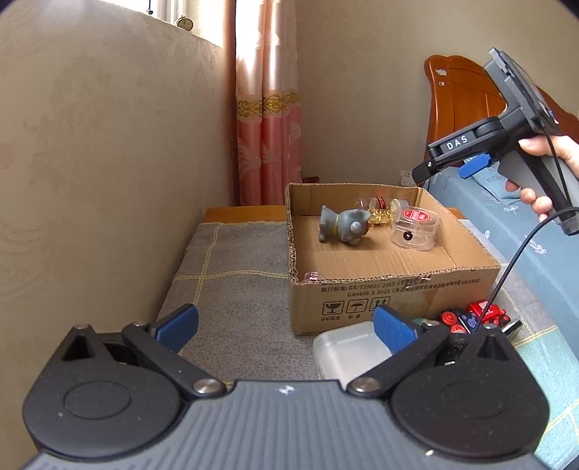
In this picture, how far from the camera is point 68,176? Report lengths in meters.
0.156 metres from the camera.
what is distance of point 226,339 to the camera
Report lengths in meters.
About 0.267 metres from the camera.
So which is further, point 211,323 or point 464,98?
Point 464,98 is the farther one.
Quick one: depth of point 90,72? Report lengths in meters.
It's about 0.152 metres away.
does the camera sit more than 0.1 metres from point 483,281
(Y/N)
Y
